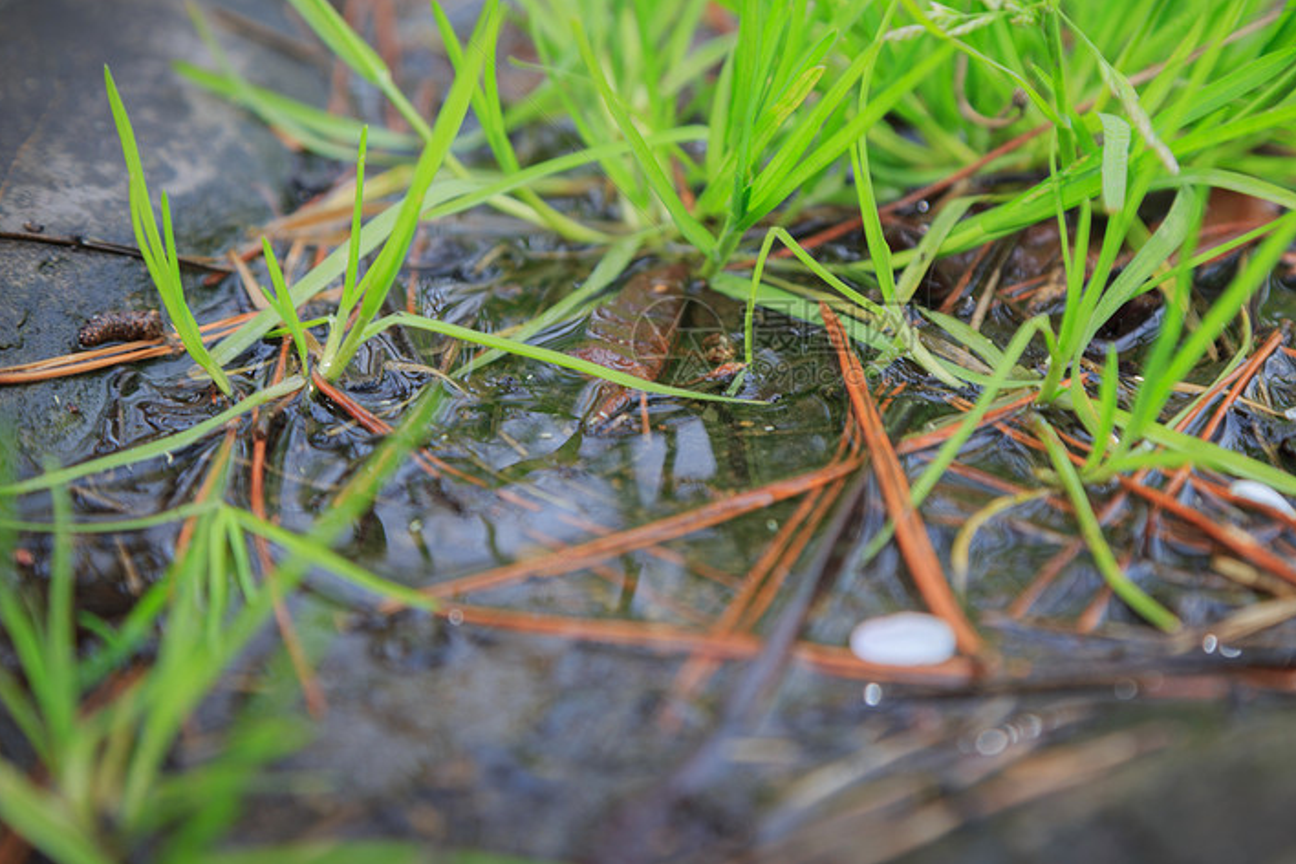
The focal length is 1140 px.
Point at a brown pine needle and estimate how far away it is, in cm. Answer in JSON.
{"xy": [643, 535], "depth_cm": 16.3}
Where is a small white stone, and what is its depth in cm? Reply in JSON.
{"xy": [903, 639], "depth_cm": 14.6}
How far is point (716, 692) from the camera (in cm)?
14.1
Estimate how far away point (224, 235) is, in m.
0.220
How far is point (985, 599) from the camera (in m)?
0.154
